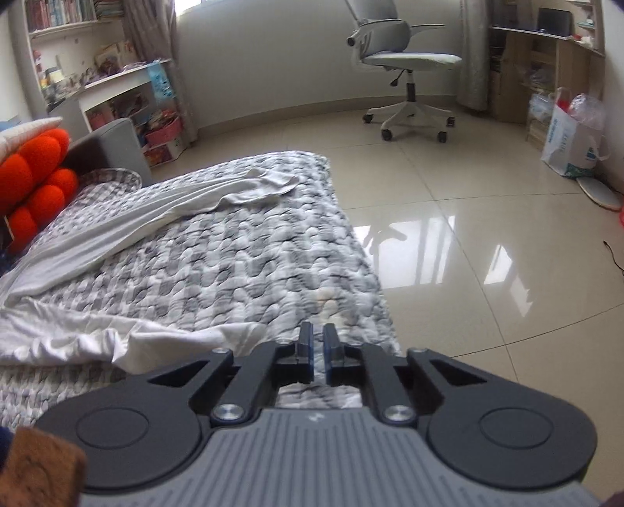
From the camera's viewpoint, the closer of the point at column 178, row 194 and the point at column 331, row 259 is the point at column 331, row 259.
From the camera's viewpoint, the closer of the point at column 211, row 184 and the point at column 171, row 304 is the point at column 171, row 304.
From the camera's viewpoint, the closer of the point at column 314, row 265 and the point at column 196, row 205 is the point at column 314, row 265.
